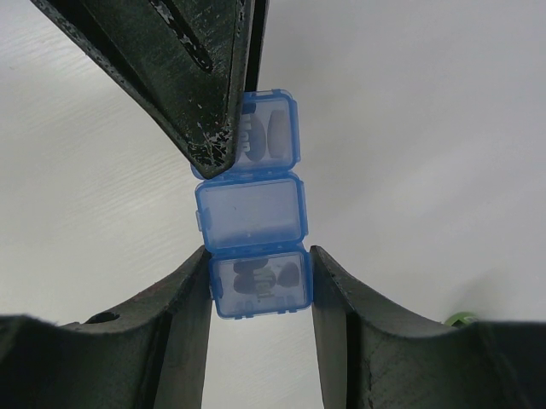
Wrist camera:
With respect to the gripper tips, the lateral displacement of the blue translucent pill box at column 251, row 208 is 0.4 centimetres to the left.
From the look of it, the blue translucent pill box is 12.4 centimetres from the camera.
